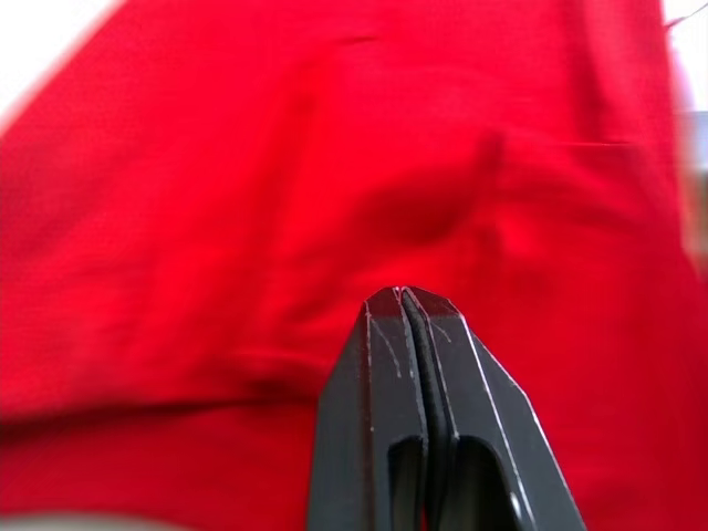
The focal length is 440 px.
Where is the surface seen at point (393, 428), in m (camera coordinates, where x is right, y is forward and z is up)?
(0.005, 0.056, -0.021)

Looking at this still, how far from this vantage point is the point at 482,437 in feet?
0.183

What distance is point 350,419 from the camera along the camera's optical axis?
58mm

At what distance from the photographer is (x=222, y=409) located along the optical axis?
0.095m

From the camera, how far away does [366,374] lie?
0.063 m

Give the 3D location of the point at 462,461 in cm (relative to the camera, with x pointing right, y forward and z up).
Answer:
(1.4, 5.7, -2.6)

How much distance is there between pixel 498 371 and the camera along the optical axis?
0.066 m

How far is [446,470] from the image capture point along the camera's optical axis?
5.8cm

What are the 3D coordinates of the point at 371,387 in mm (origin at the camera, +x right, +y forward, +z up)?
(2, 61, -17)

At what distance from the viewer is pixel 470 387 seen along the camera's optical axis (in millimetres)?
62

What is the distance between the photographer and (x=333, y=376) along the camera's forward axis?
0.067 meters

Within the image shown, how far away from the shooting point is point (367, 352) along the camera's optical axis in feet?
0.217
